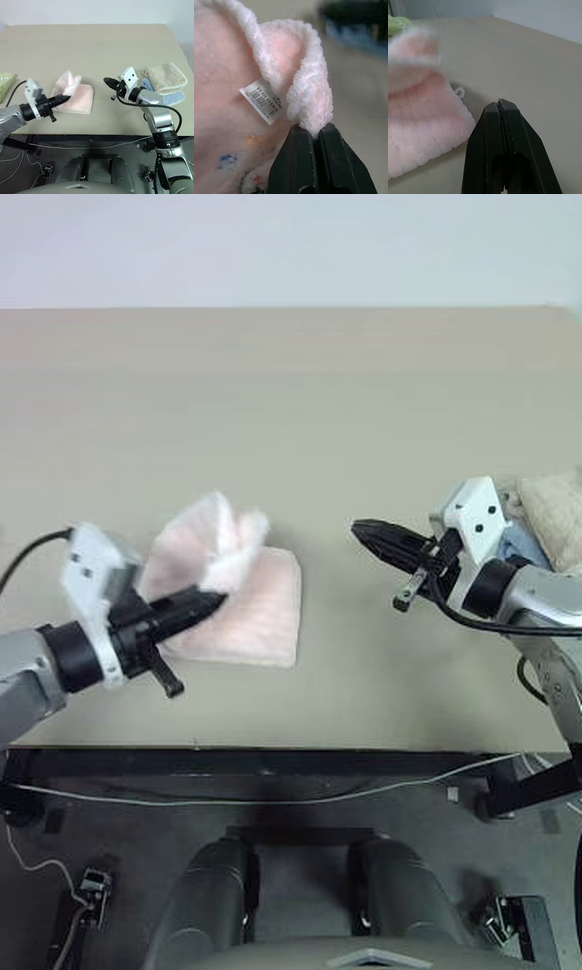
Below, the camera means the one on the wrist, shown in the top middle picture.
Judging from the image, the small white tag @ (261,101) is about 1.0 inches long.
Seen from the camera, the small white tag @ (261,101) lies at a depth of 4.5 inches.
